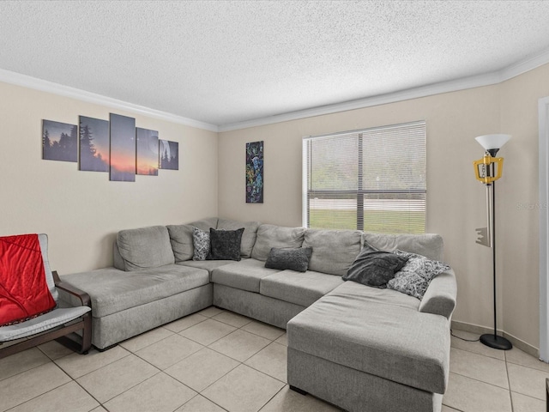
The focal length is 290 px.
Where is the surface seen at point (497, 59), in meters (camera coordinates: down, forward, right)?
(-1.30, 2.58, 1.98)

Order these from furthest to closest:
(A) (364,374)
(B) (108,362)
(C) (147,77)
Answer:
(C) (147,77) → (B) (108,362) → (A) (364,374)

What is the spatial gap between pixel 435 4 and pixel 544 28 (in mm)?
980

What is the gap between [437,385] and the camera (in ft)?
5.05

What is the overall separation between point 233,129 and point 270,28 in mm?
2933

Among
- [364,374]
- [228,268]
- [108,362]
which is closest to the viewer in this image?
[364,374]

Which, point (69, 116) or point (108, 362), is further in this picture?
point (69, 116)

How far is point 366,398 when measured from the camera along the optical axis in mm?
1746

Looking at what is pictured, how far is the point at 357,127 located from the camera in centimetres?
371

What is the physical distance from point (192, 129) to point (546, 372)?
5008 mm

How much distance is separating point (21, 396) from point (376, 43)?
12.0 ft

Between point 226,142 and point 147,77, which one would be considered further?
point 226,142

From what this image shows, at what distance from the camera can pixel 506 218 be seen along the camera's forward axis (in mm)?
2809

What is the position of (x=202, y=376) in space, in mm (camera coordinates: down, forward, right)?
(1325, 2266, -564)

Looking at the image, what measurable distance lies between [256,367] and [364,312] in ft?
3.25

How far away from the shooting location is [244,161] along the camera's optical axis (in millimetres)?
4852

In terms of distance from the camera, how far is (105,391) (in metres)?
2.07

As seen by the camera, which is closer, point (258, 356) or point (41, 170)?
point (258, 356)

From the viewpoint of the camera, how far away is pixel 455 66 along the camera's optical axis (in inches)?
107

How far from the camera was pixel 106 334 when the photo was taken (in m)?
2.62

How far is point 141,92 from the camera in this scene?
3430 mm

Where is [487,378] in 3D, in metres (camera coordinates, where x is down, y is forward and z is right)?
(1.31, 2.21, 1.62)

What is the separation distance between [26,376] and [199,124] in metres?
3.81
